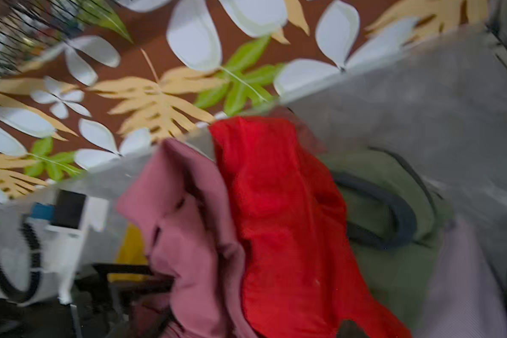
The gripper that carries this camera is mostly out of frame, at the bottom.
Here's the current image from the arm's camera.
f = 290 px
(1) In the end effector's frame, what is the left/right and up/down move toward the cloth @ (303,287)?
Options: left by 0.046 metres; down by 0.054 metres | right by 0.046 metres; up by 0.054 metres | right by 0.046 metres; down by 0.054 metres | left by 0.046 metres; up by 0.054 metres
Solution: right by 0.046 metres; down by 0.054 metres
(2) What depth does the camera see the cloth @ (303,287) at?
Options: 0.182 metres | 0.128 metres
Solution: 0.182 metres
